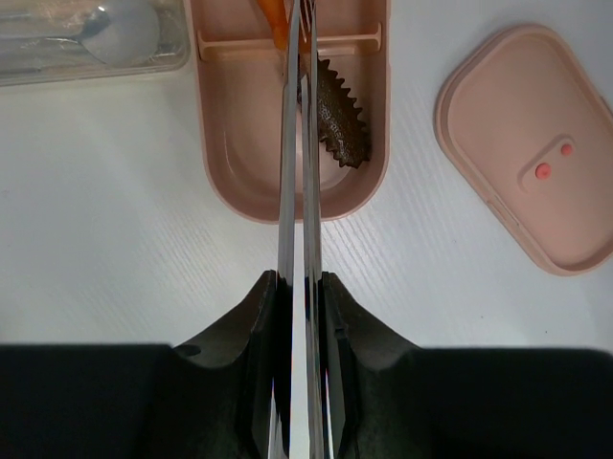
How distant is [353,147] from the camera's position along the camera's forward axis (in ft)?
0.740

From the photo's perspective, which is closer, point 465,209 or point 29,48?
point 29,48

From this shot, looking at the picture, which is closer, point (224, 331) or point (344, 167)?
point (224, 331)

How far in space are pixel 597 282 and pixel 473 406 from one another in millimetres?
343

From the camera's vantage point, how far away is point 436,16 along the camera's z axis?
230mm

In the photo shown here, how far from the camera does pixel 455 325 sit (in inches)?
11.45

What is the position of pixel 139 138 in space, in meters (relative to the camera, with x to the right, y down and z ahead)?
(-0.105, -0.059, 0.231)

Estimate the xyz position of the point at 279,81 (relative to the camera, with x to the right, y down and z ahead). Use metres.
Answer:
(-0.017, -0.092, 0.227)

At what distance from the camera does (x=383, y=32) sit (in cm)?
19.8

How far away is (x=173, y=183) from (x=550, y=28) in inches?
10.36

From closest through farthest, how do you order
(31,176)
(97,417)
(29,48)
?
(97,417) → (29,48) → (31,176)

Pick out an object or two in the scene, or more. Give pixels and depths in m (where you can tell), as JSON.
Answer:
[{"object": "clear rectangular case", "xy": [86, 38]}, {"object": "pink lunch box", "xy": [239, 163], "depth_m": 0.236}]

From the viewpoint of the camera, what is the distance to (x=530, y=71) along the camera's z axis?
24.3 centimetres

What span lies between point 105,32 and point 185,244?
0.130 m

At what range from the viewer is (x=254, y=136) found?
234 mm

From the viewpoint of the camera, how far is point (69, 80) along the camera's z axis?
21.7 centimetres

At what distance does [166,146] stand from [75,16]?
80mm

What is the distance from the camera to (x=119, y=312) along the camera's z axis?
0.259 m
